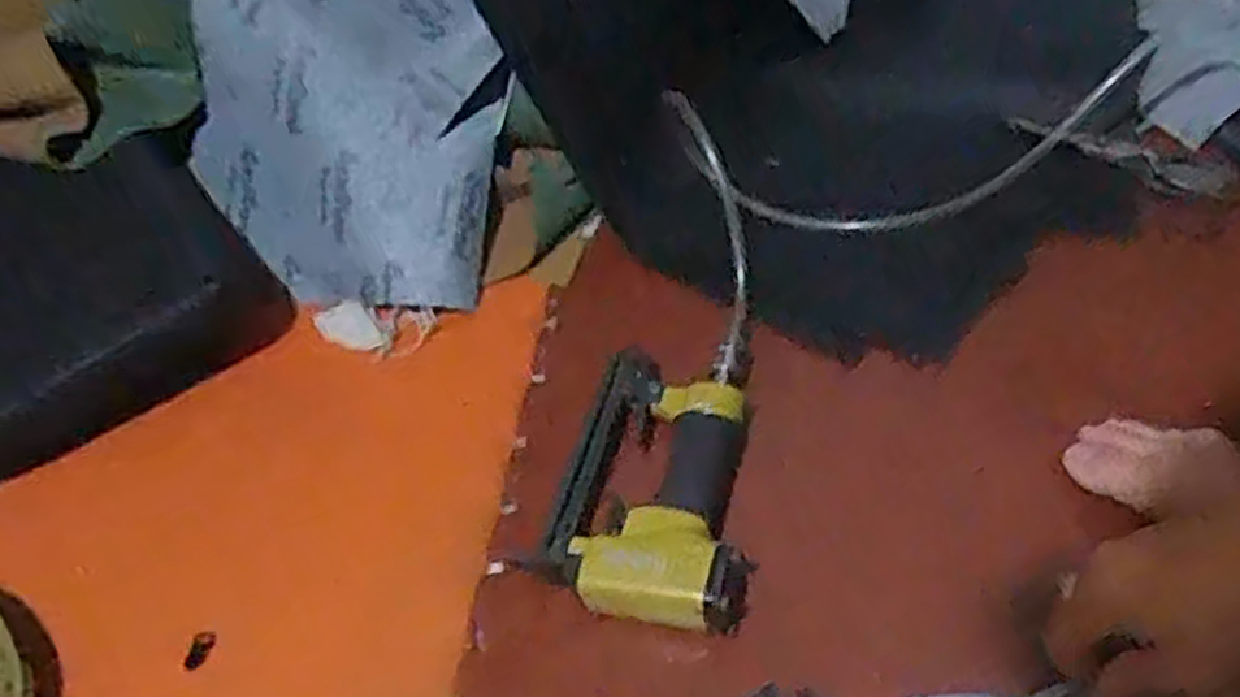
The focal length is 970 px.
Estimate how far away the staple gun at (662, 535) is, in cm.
63.4
